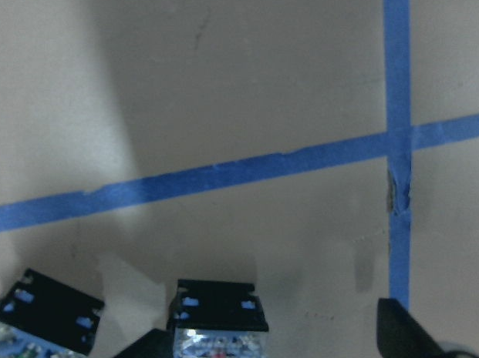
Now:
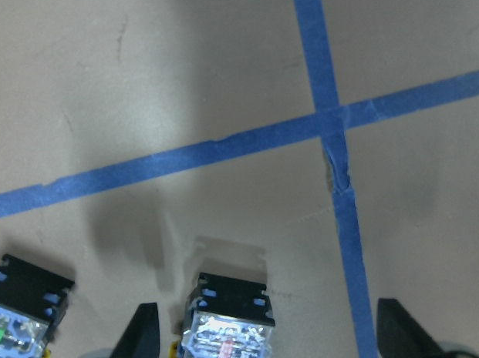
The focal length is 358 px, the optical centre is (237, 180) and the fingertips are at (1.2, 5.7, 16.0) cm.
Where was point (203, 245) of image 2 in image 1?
[255, 262]
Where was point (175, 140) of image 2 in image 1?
[241, 151]
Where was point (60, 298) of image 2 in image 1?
[93, 322]
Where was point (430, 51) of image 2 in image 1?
out of view
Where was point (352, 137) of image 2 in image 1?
[417, 158]
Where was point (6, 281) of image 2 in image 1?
[33, 302]
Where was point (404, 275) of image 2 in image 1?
[444, 297]
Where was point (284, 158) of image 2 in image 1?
[349, 175]
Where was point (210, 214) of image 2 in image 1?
[267, 230]
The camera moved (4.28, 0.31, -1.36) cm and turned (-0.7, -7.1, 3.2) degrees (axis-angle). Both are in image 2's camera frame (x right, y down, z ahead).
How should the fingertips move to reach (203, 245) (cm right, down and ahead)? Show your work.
Same point in image 1: (255, 262)
Lens distortion: small
Corrected for the turn = (255, 262) rotated by (0.7, 7.1, -3.2) degrees = (304, 256)
Disparity in x = 304 - 203 = 101 px
Pixels from centre = 304 - 237 = 67 px
Depth = (focal length * move right - pixels from centre * move ahead) / disparity = (358 * 4.28 - 67 * (-1.36)) / 101 = (1532.24 - (-91.12)) / 101 = 1623.36 / 101 = 16.1 cm
Right of the camera = (x - centre x) * depth / focal length = (203 - 237) * 16.1 / 358 = -1.5 cm
Down from the camera = (y - centre y) * depth / focal length = (245 - 180) * 16.1 / 358 = 2.9 cm
Offset = (right, down, depth) - fingertips = (-1.5, 2.9, 16.1) - (1.2, 5.7, 16.0) = (-2.7, -2.8, 0.1) cm
Would the fingertips close on that exact spot? no
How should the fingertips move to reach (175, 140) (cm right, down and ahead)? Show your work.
Same point in image 1: (241, 151)
Lens distortion: small
Corrected for the turn = (241, 151) rotated by (0.7, 7.1, -3.2) degrees = (284, 145)
Disparity in x = 284 - 175 = 109 px
Pixels from centre = 284 - 237 = 47 px
Depth = (focal length * move right - pixels from centre * move ahead) / disparity = (358 * 4.28 - 47 * (-1.36)) / 109 = (1532.24 - (-63.92)) / 109 = 1596.16 / 109 = 14.6 cm
Right of the camera = (x - centre x) * depth / focal length = (175 - 237) * 14.6 / 358 = -2.5 cm
Down from the camera = (y - centre y) * depth / focal length = (140 - 180) * 14.6 / 358 = -1.6 cm
Offset = (right, down, depth) - fingertips = (-2.5, -1.6, 14.6) - (1.2, 5.7, 16.0) = (-3.7, -7.3, -1.4) cm
Would the fingertips close on that exact spot? no
